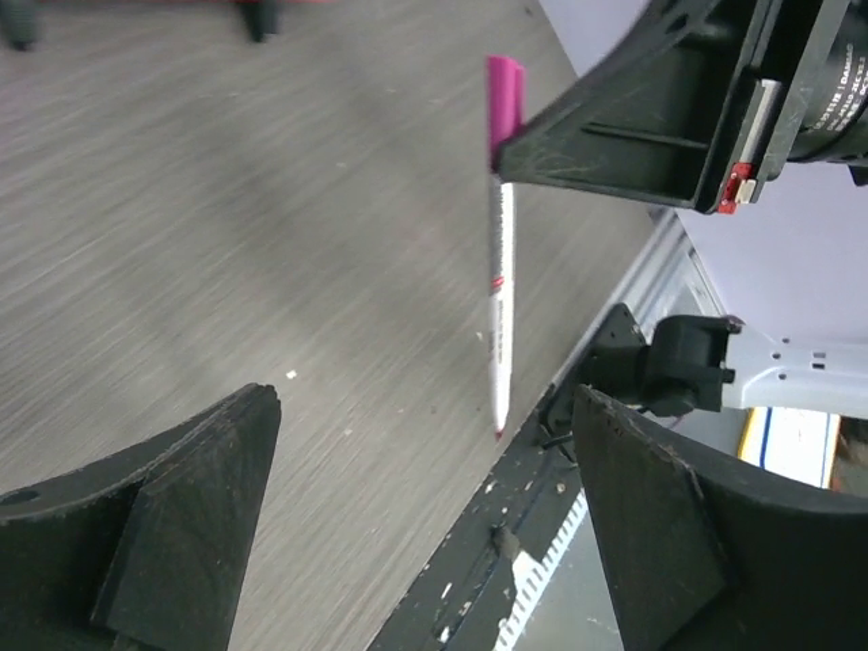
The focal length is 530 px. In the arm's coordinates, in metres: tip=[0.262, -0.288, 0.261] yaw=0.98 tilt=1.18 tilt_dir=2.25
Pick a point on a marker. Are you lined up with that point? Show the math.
Marker: pixel (499, 299)
Where the gripper would land if lowered straight down: (203, 418)
Gap right in the image ≈ 0.074 m
Gap up in the image ≈ 0.048 m
Image right, in the arm's axes = (cos(yaw), sin(yaw)) = (cos(0.98), sin(0.98)) = (0.557, 0.830)
Image up, in the arm's axes = (-sin(yaw), cos(yaw)) = (-0.830, 0.557)
Move = gap right × image right + gap up × image up = 0.074 × (0.557, 0.830) + 0.048 × (-0.830, 0.557) = (0.001, 0.088) m
Goal = tip + move = (0.262, -0.288) + (0.001, 0.088) = (0.263, -0.200) m
Length of the move = √(0.001² + 0.088²) = 0.088 m
Lined up (within 0.02 m)? 0.088 ≥ 0.02, so no
